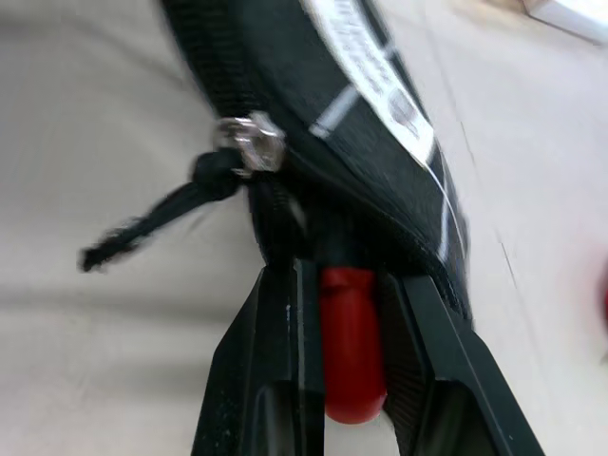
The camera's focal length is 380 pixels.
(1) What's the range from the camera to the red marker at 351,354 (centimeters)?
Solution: Around 7.4 centimeters
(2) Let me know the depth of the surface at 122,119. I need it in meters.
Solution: Around 0.173 meters
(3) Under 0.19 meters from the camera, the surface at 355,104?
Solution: Yes
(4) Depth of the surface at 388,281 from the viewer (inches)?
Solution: Around 3.0 inches
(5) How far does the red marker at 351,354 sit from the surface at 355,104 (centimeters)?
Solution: Around 5.6 centimeters
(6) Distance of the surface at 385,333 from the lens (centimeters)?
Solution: Around 7.5 centimeters
